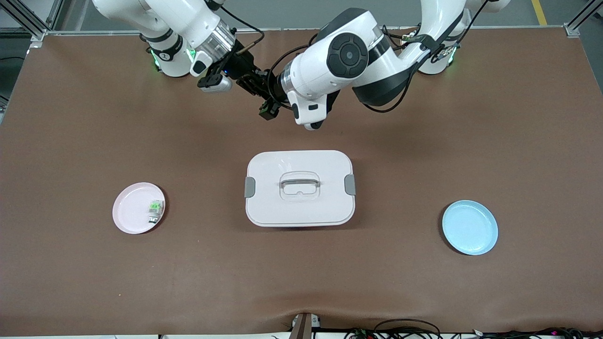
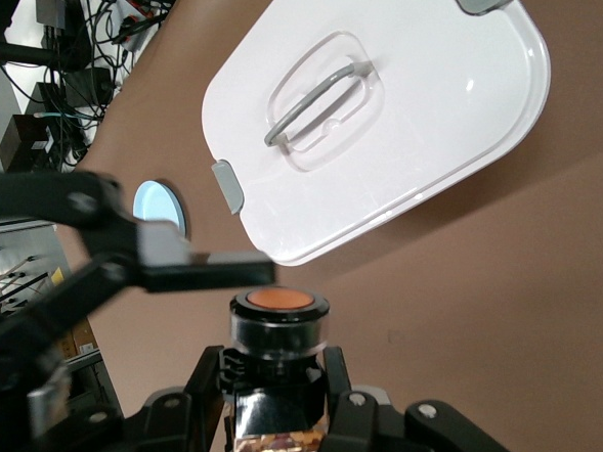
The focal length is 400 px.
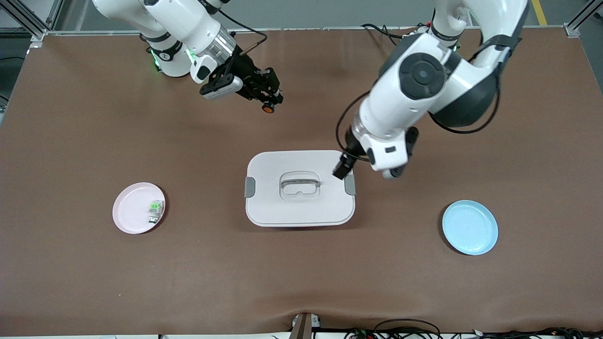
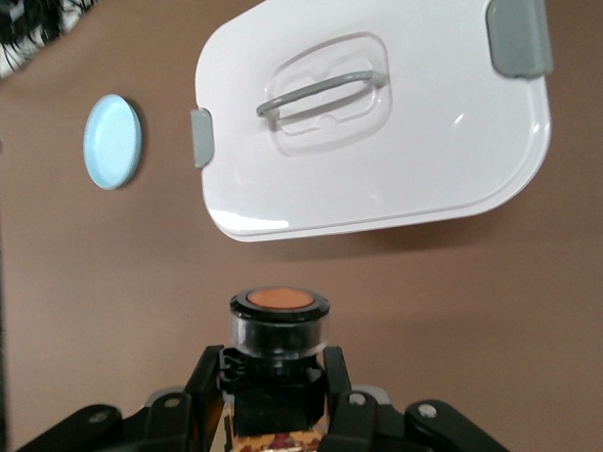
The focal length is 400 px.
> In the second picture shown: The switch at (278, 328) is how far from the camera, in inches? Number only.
4.9
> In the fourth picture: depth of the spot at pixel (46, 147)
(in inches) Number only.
37.8
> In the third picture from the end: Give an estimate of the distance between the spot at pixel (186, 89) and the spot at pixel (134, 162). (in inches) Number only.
9.9
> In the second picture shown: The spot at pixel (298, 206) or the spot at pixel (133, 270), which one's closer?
spot at pixel (133, 270)
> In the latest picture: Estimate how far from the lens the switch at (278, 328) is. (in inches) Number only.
5.0
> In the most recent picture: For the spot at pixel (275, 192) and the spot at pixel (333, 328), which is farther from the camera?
spot at pixel (333, 328)
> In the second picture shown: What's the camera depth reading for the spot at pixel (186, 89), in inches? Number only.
28.5
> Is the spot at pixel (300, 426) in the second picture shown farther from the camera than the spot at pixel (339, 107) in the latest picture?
no
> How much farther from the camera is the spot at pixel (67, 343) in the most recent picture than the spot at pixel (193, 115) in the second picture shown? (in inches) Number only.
7.2
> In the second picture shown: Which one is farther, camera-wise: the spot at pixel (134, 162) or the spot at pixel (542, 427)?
spot at pixel (134, 162)
